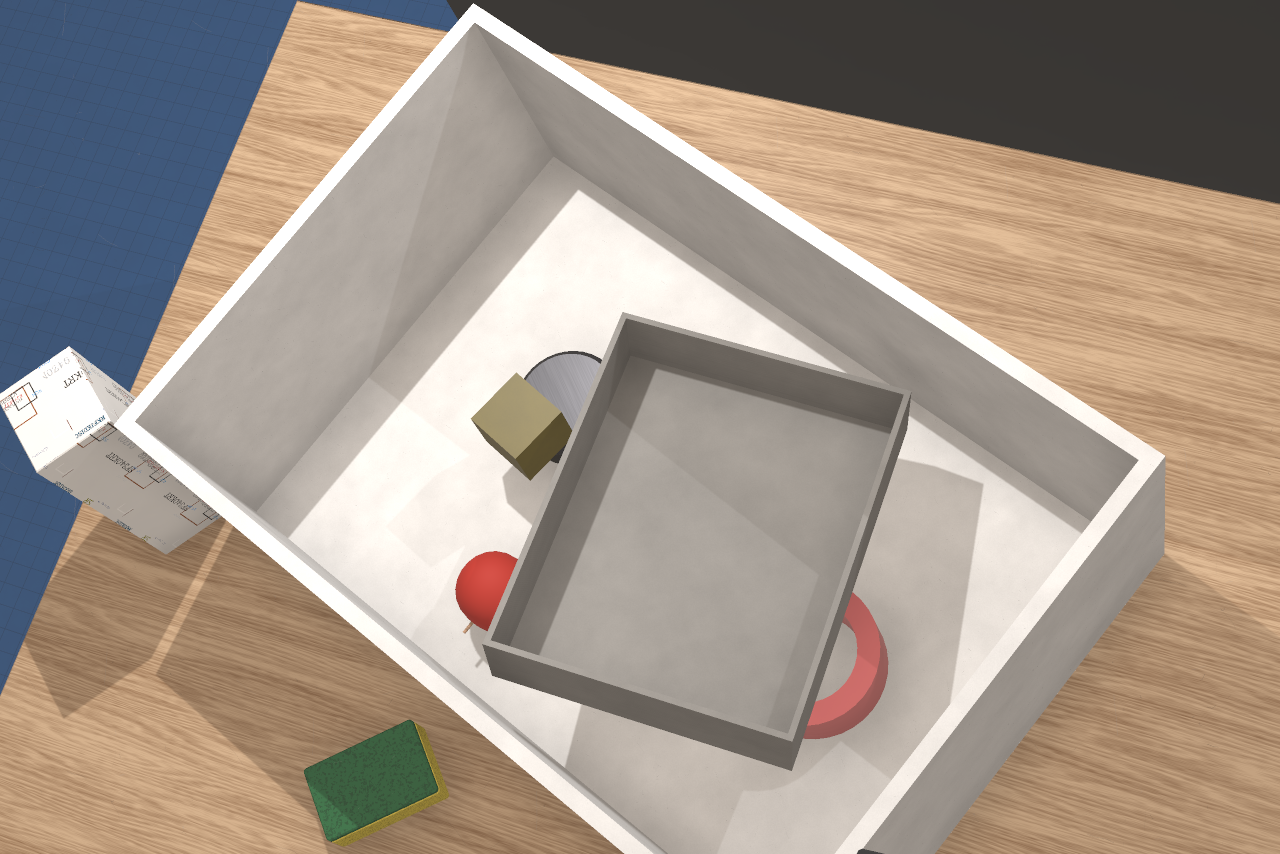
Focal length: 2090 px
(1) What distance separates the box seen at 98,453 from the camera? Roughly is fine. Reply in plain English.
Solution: The depth is 1.5 m.
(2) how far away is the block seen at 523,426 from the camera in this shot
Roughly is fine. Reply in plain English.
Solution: Its depth is about 1.6 m.
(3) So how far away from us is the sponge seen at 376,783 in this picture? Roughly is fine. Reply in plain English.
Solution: Approximately 1.5 m.
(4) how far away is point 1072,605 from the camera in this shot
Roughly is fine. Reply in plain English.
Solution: Roughly 1.3 m from the viewpoint.
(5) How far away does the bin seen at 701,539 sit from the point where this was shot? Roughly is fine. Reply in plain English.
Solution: Somewhere near 1.5 m.
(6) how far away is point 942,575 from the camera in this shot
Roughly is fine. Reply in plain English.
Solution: Close to 1.5 m.
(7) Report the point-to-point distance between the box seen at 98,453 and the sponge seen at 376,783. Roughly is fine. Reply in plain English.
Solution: It's about 0.3 m.
